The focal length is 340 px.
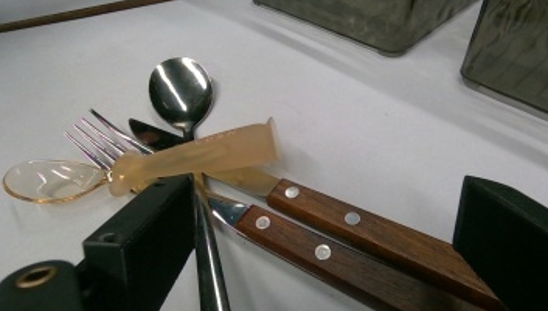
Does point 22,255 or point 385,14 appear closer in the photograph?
point 22,255

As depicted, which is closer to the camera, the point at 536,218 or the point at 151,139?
the point at 536,218

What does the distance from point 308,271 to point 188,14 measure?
0.815ft

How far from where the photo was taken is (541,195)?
5.16 inches

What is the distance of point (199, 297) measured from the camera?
0.124 m

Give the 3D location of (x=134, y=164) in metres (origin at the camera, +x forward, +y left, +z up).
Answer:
(0.157, 0.063, -0.004)

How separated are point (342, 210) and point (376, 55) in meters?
0.126

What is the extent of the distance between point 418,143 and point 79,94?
0.214m

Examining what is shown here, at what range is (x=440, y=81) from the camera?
0.187 metres

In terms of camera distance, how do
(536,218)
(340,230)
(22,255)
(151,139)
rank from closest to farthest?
(536,218) < (340,230) < (22,255) < (151,139)

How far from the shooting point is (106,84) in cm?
23.5

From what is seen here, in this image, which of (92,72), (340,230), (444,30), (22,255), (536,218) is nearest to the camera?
(536,218)

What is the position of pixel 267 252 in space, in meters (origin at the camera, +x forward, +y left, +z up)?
(0.133, 0.002, -0.038)

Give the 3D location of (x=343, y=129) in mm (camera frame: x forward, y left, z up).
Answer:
(173, -36, 13)

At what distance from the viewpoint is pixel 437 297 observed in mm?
103

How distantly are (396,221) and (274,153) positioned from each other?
5.8 cm

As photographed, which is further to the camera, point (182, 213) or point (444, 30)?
point (444, 30)

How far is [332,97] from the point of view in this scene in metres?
0.192

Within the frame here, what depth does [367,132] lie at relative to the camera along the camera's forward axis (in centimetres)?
16.9

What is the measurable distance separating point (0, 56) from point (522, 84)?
1.206 feet

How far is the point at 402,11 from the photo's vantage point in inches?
7.49

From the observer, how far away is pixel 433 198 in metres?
0.138

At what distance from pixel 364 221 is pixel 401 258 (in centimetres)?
1.9
